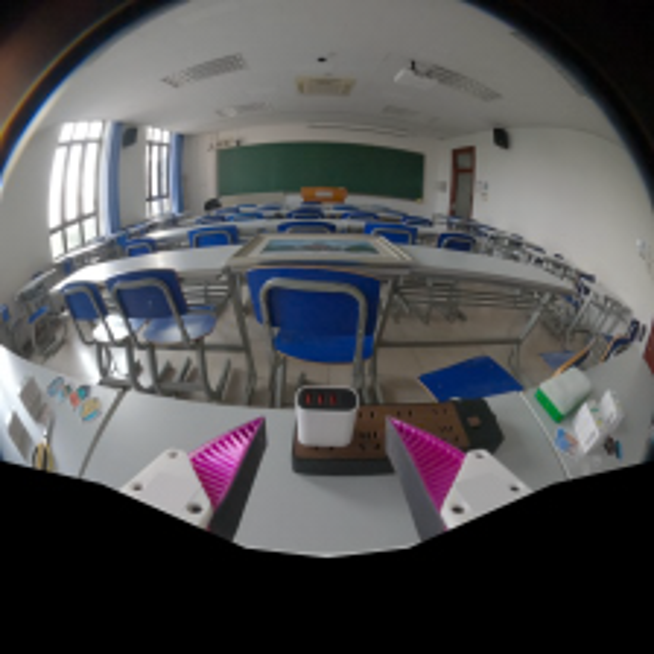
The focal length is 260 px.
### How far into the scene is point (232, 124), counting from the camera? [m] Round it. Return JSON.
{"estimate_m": 4.4}

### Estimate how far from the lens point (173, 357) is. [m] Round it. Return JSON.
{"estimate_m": 1.6}

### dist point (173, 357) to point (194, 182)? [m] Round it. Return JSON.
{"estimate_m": 6.0}

